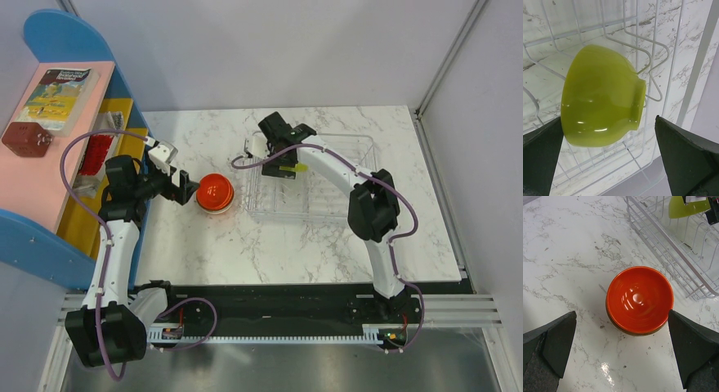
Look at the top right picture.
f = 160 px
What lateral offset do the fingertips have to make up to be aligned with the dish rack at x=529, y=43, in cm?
Relative to the jaws, the side-to-side position of the dish rack at x=529, y=43 is 9 centimeters left.
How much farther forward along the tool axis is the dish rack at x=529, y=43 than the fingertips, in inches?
The remaining forward travel before the fingers are even with the dish rack at x=529, y=43 is 3 inches.
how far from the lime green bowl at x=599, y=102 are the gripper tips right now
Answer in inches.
The separation between the fingertips and the lime green bowl at x=599, y=102 measures 1 inch.
